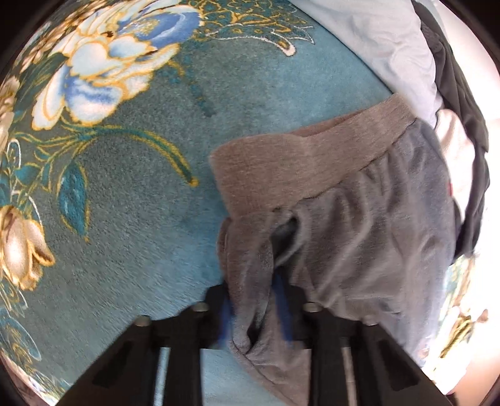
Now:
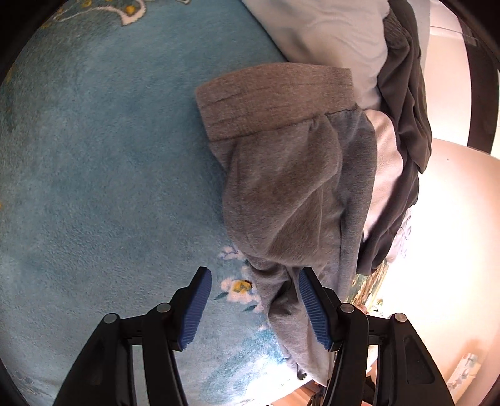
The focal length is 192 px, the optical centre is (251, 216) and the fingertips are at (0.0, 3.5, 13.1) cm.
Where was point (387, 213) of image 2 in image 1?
[474, 193]
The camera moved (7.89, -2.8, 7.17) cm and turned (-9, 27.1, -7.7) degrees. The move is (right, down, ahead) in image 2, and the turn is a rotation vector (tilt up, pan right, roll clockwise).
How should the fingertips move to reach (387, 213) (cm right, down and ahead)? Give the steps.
Same point in image 1: (474, 193)
Lens distortion: too large to triangulate
Estimated depth ≈ 25.8 cm
Right of the camera ≈ 22.4 cm
Down from the camera ≈ -0.5 cm
From the fingertips = (right, down, depth) − fingertips = (22.4, -0.5, 25.8) − (0.0, 3.5, 13.1) = (22.4, -4.0, 12.7) cm
Is that point where the fingertips would close? no
